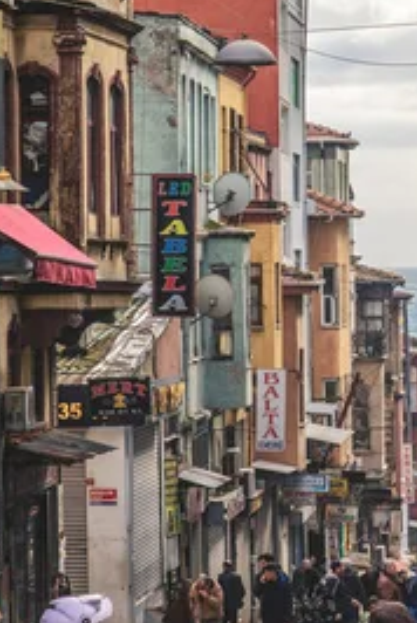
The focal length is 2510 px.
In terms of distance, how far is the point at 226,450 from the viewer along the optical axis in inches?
2337

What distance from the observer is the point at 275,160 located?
73158 mm

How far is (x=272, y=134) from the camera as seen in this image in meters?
73.8

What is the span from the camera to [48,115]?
35706mm

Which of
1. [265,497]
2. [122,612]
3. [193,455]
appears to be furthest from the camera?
[265,497]

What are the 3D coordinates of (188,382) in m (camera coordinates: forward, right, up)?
(53.54, -0.42, -1.52)

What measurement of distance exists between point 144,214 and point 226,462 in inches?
328

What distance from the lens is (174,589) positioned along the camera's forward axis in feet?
159

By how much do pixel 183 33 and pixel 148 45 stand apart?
46.1 inches

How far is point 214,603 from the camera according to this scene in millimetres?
35611

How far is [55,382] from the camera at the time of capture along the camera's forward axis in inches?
1516

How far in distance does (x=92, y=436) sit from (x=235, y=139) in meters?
19.9

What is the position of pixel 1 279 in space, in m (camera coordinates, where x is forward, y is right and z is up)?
(32.56, -2.68, 0.41)

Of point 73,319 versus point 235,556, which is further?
point 235,556

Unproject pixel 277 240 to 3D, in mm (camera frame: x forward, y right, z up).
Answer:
(65349, 1797, 1858)

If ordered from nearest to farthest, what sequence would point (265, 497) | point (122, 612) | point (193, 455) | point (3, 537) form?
point (3, 537)
point (122, 612)
point (193, 455)
point (265, 497)

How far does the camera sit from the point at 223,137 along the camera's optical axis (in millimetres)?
60606

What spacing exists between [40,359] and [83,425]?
175cm

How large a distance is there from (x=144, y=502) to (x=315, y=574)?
7.65m

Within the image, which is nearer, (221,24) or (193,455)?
(193,455)

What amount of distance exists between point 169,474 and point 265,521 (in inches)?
760

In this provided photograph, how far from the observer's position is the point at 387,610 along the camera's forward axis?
95.0ft

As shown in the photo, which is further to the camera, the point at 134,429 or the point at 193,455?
the point at 193,455
